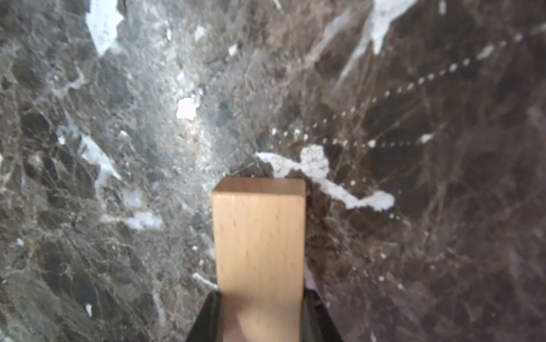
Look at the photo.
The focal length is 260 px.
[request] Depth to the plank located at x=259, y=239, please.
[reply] From the look of it, the plank located at x=259, y=239 is 8.0 centimetres from the camera.
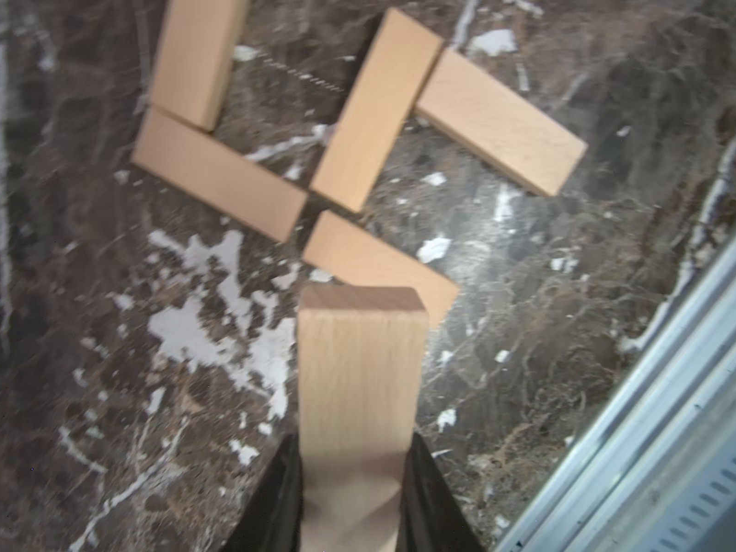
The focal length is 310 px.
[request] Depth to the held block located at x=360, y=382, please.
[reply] From the look of it, the held block located at x=360, y=382 is 7.2 centimetres from the camera.
